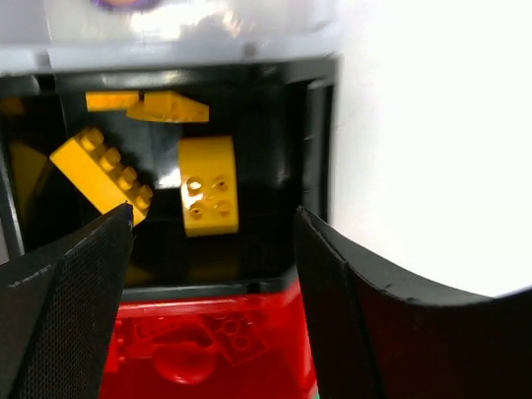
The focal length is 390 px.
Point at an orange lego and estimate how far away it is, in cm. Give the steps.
Position in the image: (92, 165)
Edge pixels: (70, 140), (143, 218)
Span in pixels = sqrt((143 - 70)^2 + (218 - 140)^2) = 107 px
Physical span: about 6.3 cm
Depth = focal length * physical span / span in pixels = 390 * 6.3 / 107 = 23.0 cm
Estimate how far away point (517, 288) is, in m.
0.31
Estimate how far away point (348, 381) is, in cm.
8.2
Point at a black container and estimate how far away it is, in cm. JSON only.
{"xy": [273, 107], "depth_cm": 25.3}
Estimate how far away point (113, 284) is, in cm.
12.4
